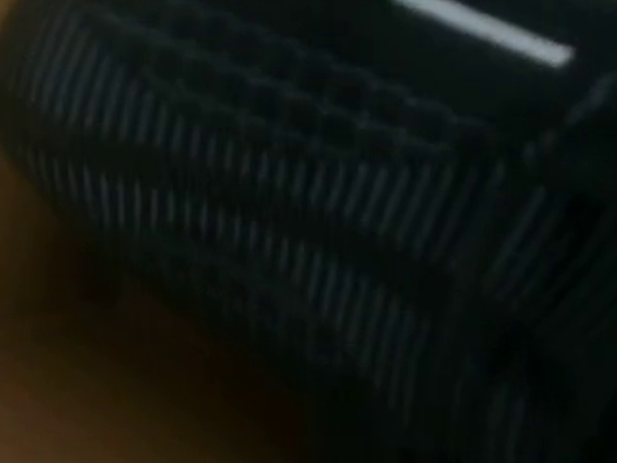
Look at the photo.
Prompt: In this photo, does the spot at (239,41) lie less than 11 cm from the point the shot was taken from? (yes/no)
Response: No.

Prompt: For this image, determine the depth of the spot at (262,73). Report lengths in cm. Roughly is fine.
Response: 19 cm.

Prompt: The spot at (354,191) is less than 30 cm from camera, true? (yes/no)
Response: Yes.

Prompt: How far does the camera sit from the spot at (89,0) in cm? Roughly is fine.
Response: 20 cm.

